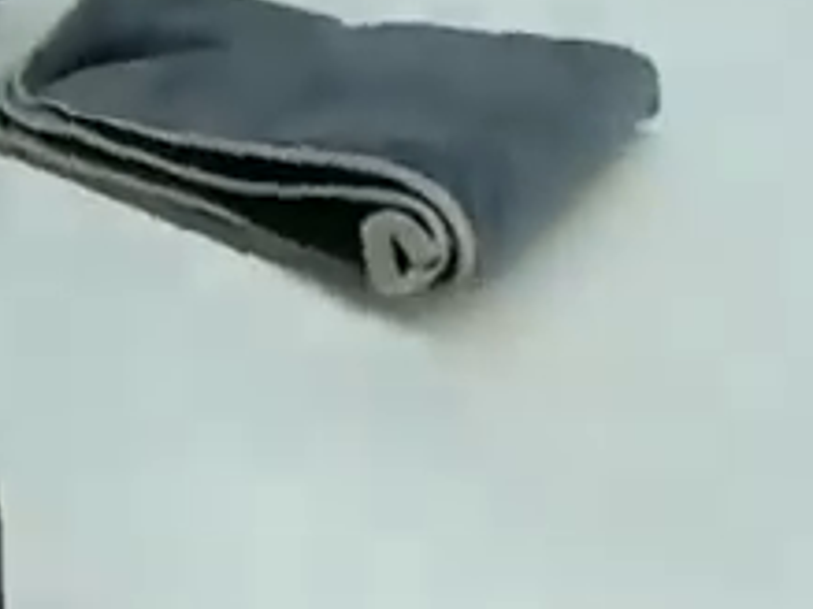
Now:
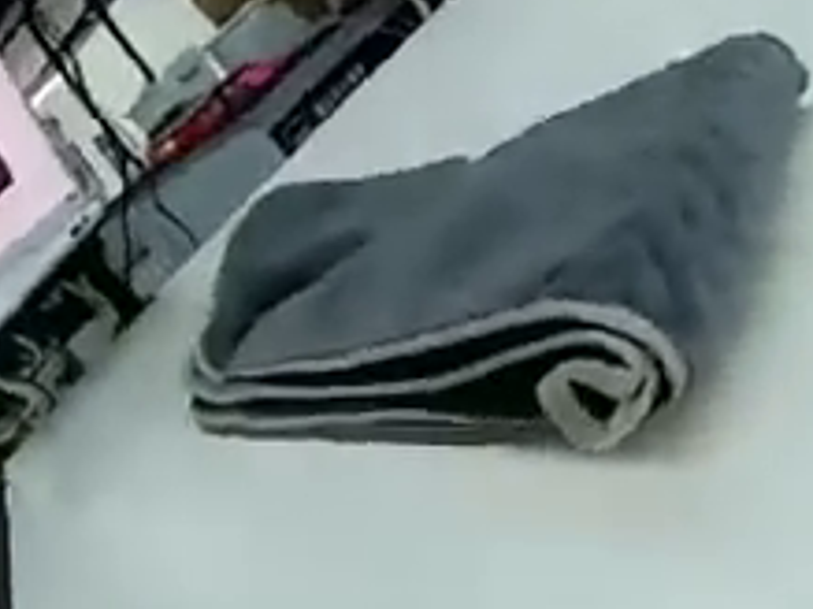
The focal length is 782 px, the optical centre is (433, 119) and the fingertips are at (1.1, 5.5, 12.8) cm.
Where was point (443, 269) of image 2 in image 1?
[297, 98]
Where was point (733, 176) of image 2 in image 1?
[568, 145]
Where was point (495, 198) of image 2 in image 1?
[362, 64]
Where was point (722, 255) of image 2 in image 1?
[532, 196]
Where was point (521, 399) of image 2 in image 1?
[329, 231]
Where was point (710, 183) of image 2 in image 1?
[550, 141]
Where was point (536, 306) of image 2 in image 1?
[378, 162]
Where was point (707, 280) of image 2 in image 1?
[515, 208]
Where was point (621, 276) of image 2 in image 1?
[458, 173]
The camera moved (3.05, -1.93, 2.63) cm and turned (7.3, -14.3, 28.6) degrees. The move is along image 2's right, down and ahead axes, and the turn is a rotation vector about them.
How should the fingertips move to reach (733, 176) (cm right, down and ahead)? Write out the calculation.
In image 1: (568, 145)
Lens distortion: too large to triangulate
Depth: about 26.2 cm
Right of the camera: about 10.6 cm
Down from the camera: about 2.0 cm
From the fingertips = (right, down, depth) - fingertips = (10.6, 2.0, 26.2) - (1.1, 5.5, 12.8) = (9.5, -3.5, 13.4) cm
Between the fingers? no
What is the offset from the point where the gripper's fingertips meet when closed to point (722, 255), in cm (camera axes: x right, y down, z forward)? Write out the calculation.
In image 1: (532, 196)
Lens distortion: too large to triangulate
Depth: about 23.8 cm
Right of the camera: about 9.3 cm
Down from the camera: about 4.4 cm
From the fingertips = (right, down, depth) - fingertips = (9.3, 4.4, 23.8) - (1.1, 5.5, 12.8) = (8.2, -1.1, 11.0) cm
Between the fingers? no
